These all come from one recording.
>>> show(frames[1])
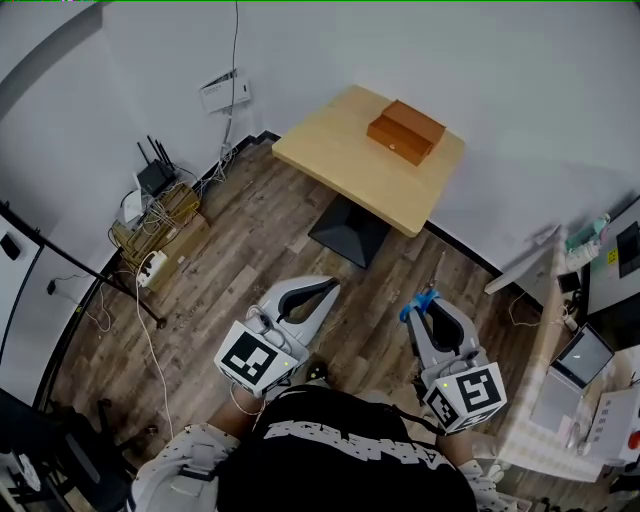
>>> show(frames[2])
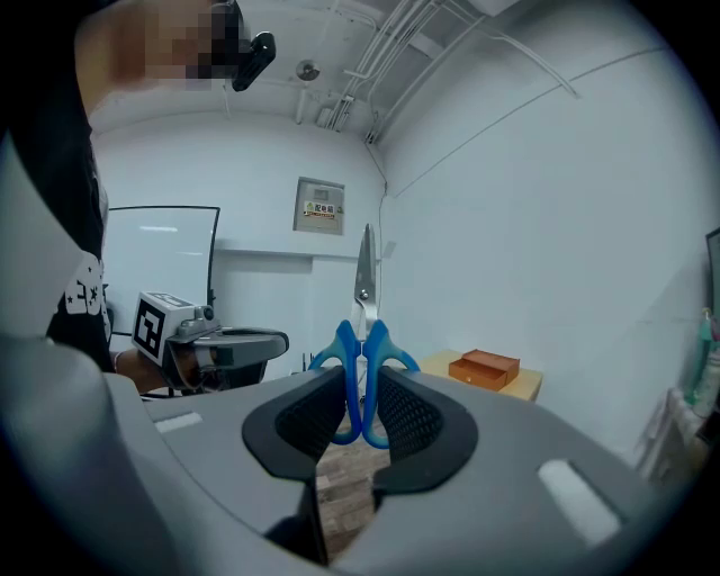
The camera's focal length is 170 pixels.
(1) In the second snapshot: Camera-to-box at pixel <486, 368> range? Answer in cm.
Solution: 60.1 cm
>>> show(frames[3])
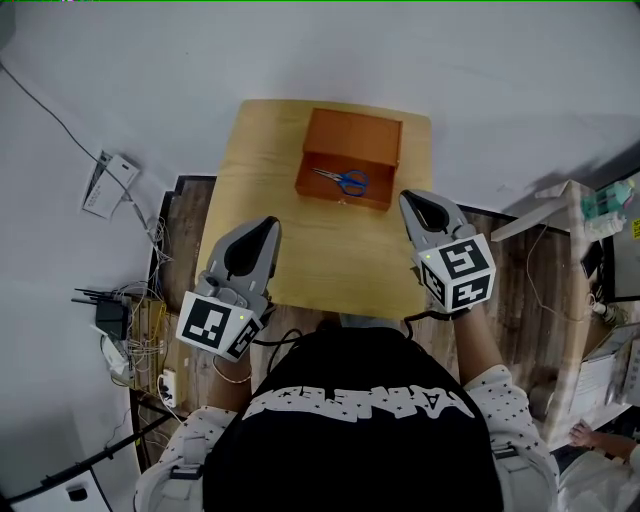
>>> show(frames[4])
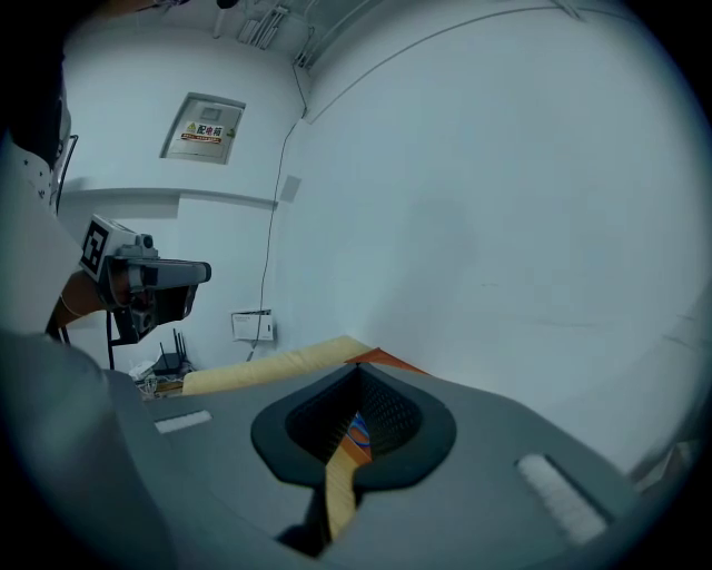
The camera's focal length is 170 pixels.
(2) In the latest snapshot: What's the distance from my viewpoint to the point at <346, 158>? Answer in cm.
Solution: 69.1 cm
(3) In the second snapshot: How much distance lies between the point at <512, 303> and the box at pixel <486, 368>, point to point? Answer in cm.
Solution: 36.2 cm
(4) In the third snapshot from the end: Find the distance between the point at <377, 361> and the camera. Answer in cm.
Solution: 10.0 cm
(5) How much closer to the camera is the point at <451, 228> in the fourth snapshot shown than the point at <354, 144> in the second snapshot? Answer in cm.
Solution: 126.9 cm
